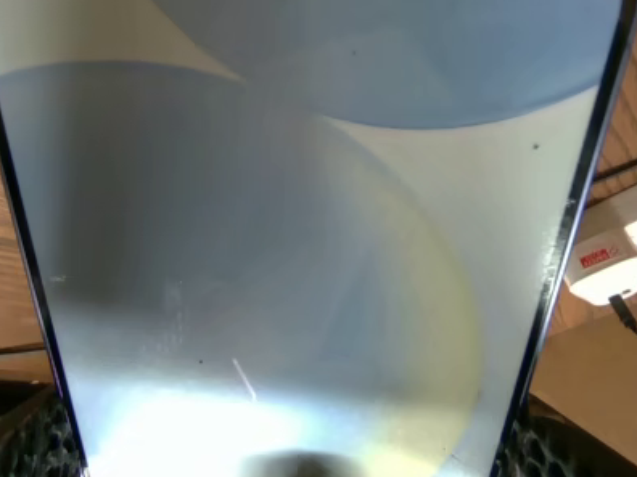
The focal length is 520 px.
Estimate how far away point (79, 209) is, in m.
0.07
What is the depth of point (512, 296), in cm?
7.1
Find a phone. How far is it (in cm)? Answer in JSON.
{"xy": [300, 114], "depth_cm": 6.1}
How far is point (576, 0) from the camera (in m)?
0.05
